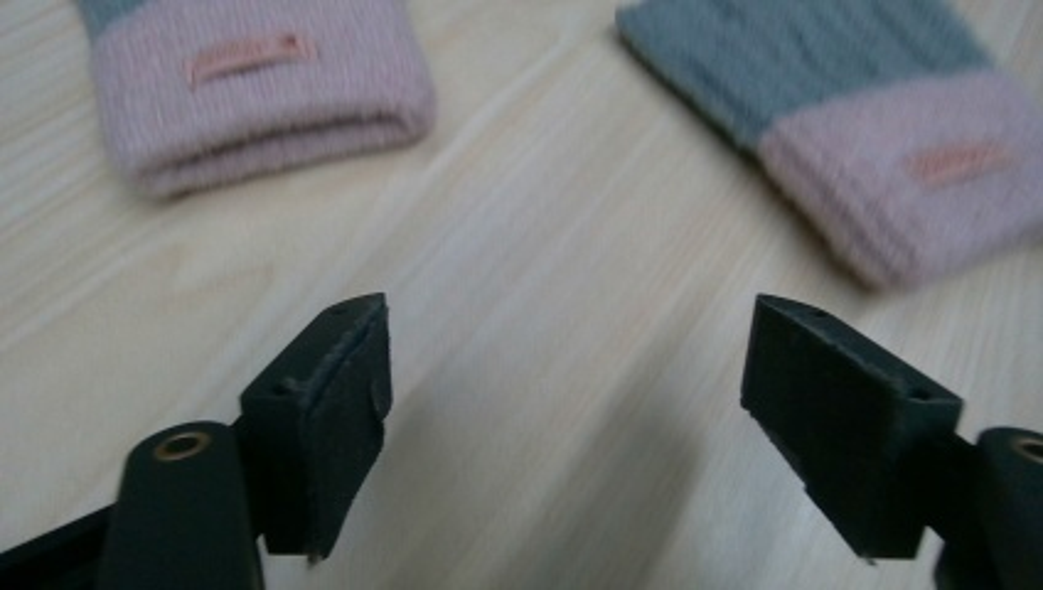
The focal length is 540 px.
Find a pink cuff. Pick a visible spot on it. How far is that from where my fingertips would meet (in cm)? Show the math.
Where the fingertips would meet: at (567, 330), depth ≈ 11.4 cm
Pink cuff: at (252, 87), depth ≈ 12.7 cm
Forward = object depth - fingertip depth = 12.7 - 11.4 = 1.3 cm
Right of the fingertips ≈ -7.4 cm
Down from the fingertips ≈ -5.7 cm
Distance = sqrt(forward^2 + right^2 + down^2) = sqrt(1.3^2 + (-7.4)^2 + (-5.7)^2) = 9.4 cm
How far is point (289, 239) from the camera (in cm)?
13.2
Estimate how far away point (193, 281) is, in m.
0.125
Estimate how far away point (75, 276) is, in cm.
12.4
